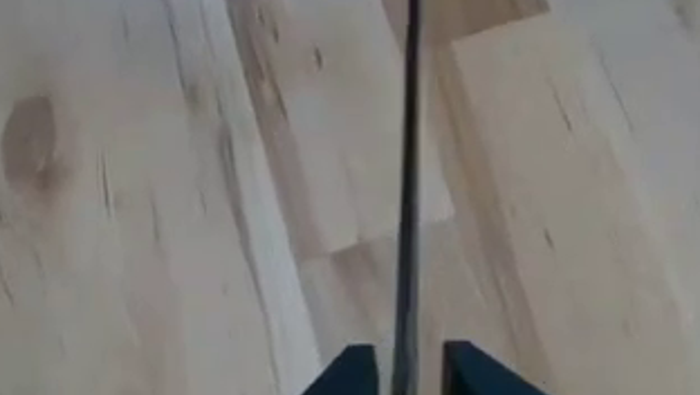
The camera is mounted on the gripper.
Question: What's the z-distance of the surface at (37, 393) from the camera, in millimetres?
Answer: 187 mm

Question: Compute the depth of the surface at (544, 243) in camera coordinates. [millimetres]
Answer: 187 mm

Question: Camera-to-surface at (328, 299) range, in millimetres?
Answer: 188 mm

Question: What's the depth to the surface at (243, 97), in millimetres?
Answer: 211 mm

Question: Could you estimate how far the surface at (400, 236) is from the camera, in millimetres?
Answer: 192 mm

